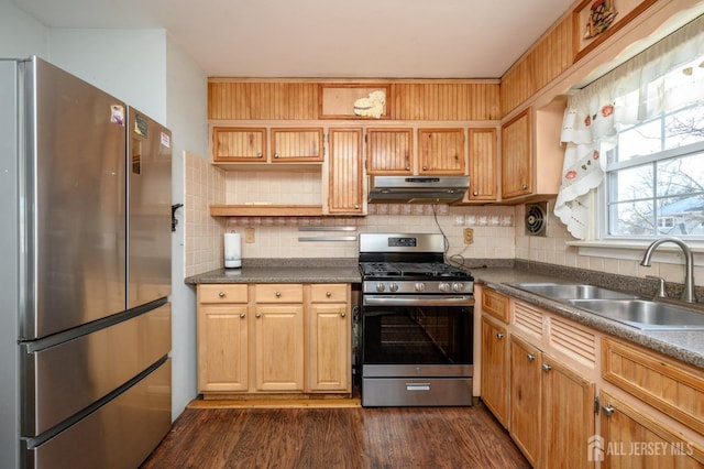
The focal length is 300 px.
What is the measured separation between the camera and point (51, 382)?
1132 mm

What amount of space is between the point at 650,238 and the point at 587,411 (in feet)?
3.45

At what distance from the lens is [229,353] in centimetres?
218

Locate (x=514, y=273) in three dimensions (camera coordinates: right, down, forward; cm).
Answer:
(128, 31, 241)

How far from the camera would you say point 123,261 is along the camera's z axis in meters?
1.46

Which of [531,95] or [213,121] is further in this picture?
[213,121]

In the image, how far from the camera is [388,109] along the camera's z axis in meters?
2.52

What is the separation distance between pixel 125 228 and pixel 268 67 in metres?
1.61

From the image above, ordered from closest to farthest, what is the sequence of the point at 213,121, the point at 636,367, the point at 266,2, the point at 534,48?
the point at 636,367, the point at 266,2, the point at 534,48, the point at 213,121

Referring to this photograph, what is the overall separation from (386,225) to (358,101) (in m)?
1.08

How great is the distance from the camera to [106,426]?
53.7 inches

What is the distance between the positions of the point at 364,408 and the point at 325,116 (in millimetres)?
2251

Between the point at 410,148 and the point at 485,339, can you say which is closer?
the point at 485,339

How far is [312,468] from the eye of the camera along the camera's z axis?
63.5 inches

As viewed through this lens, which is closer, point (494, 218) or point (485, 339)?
point (485, 339)

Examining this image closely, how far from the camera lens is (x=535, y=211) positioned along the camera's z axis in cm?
247

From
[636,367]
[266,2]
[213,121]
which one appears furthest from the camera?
[213,121]

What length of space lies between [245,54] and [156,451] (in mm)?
2591

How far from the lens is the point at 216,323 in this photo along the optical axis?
7.15ft

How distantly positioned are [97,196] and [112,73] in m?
1.13

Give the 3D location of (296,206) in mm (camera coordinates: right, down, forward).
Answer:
(-466, -235, 2553)

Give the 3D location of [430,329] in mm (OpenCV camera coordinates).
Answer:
(559, 677, 2166)

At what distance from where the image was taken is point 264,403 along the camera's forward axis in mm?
2199
